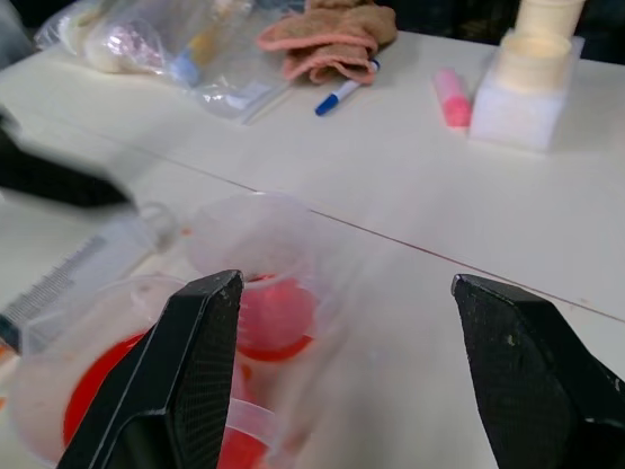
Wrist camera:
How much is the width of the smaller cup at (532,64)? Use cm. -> 5.8
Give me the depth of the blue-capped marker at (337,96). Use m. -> 0.494
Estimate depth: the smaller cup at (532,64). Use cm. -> 38.7
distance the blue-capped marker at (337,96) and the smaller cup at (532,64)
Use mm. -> 195
